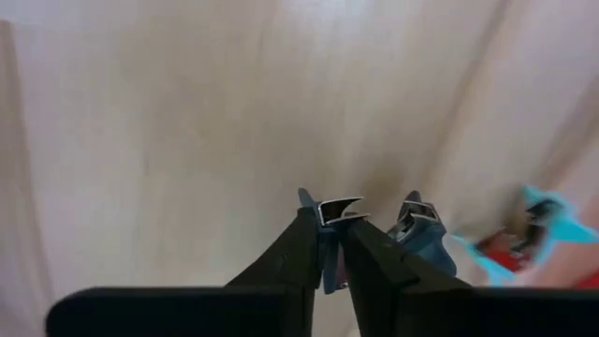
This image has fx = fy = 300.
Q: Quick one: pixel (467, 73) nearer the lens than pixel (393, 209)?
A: yes
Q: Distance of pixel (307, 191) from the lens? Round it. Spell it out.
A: twelve centimetres
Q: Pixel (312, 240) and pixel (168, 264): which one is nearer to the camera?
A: pixel (312, 240)
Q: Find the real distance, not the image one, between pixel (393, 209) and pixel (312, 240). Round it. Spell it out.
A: six centimetres
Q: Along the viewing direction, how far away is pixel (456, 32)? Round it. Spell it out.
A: ten centimetres
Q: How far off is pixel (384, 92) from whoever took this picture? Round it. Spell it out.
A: eleven centimetres
